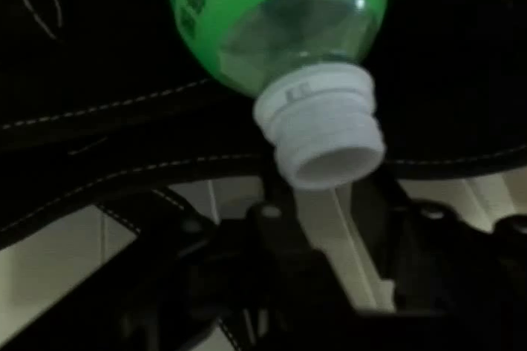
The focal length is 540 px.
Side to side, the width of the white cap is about 2.7 centimetres.
